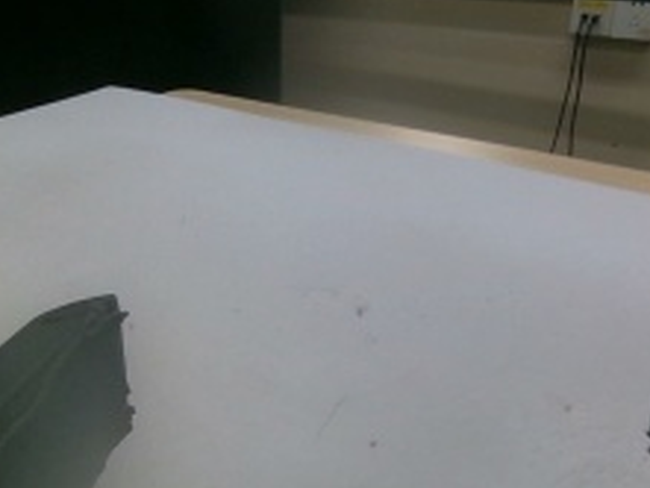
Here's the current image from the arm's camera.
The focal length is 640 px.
camera depth of pixel [260, 127]: 56 centimeters
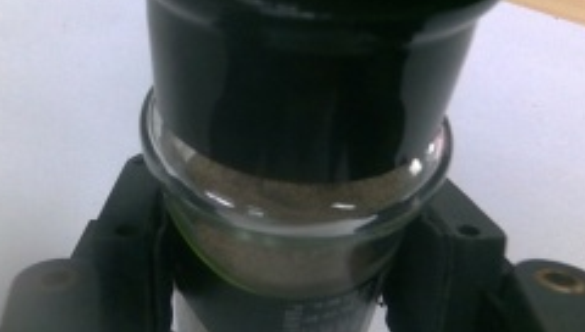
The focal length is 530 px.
camera depth of pixel [81, 93]: 20 centimeters
